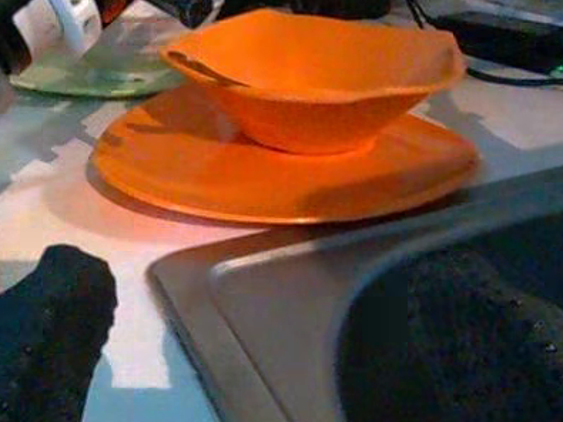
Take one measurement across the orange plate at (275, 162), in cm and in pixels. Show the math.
Actual size ~ 22.4 cm
Edge pixels: (101, 138), (458, 187)
Size in the image = sqrt((458 - 101)**2 + (187 - 138)**2) = 360 px
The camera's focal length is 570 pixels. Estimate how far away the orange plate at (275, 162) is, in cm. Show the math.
Distance from the camera = focal length * actual size / size in the image = 570 * 22.4 / 360 = 35.5 cm
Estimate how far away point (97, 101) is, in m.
0.48
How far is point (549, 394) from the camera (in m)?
0.07
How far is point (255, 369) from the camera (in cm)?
22.4
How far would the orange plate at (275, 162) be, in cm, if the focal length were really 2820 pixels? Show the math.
Distance from the camera = focal length * actual size / size in the image = 2820 * 22.4 / 360 = 175.5 cm
